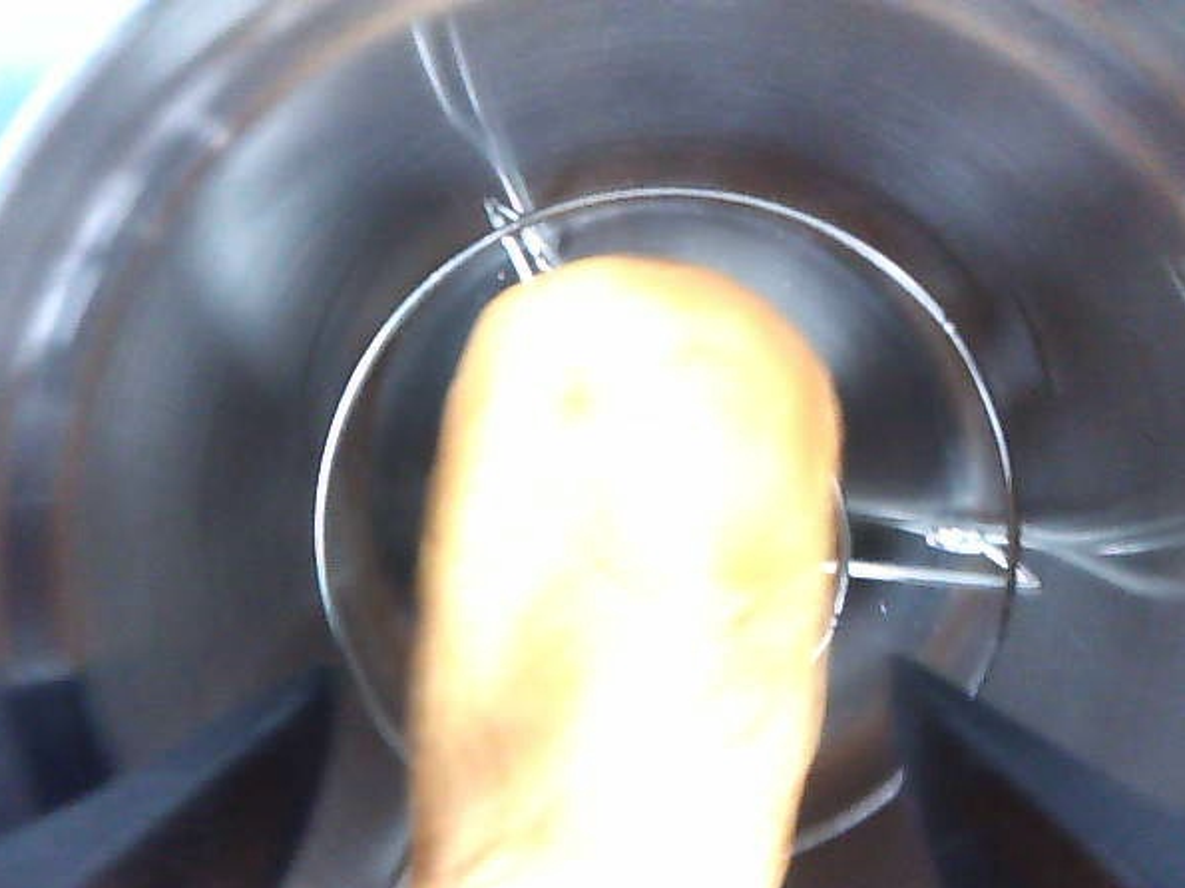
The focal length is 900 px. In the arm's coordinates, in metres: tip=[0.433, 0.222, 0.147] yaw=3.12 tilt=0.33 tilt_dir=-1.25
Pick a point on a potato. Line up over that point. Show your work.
Potato: pixel (626, 600)
Going straight down, the gripper lands at: (618, 690)
Gap right in the picture ≈ 0.004 m
Gap up in the picture ≈ 0.017 m
Picture right, in the arm's axes = (cos(yaw), sin(yaw)) = (cos(3.12), sin(3.12)) = (-1.000, 0.022)
Picture up, in the arm's axes = (-sin(yaw), cos(yaw)) = (-0.022, -1.000)
Move = gap right · picture right + gap up · picture up = 0.004 · (-1.000, 0.022) + 0.017 · (-0.022, -1.000) = (-0.004, -0.017) m
New position = tip + move = (0.433, 0.222) + (-0.004, -0.017) = (0.429, 0.205) m
Length of the move = √((-0.004)² + (-0.017)²) = 0.017 m
Lined up to begin with (within 0.02 m)? 0.017 < 0.02, so yes
